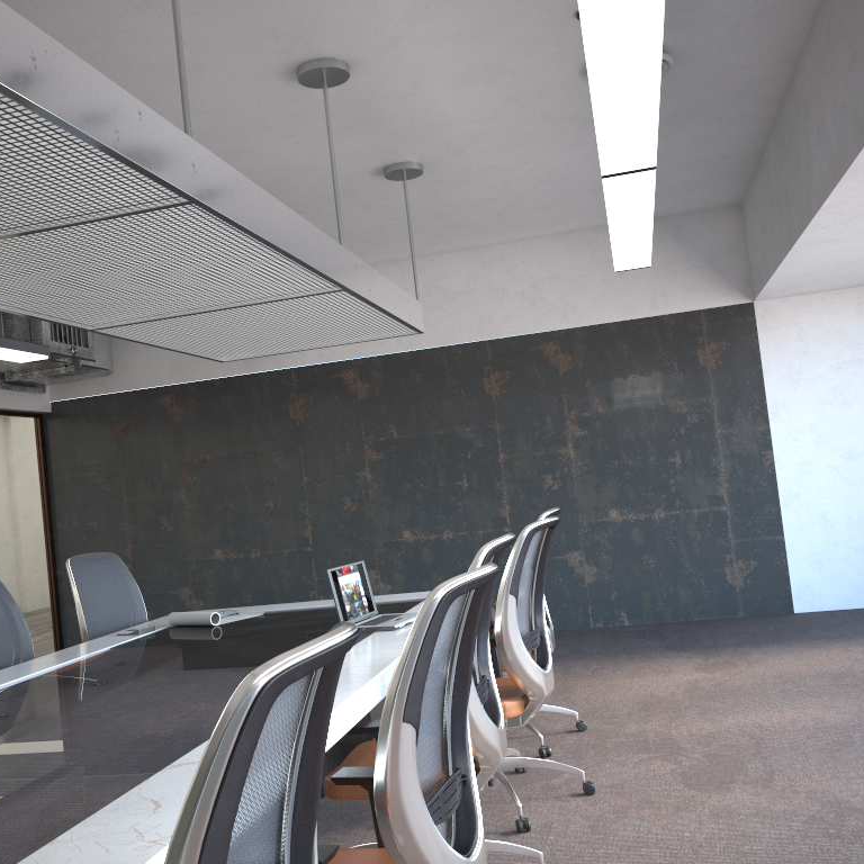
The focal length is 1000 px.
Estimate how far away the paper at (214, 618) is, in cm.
537.5
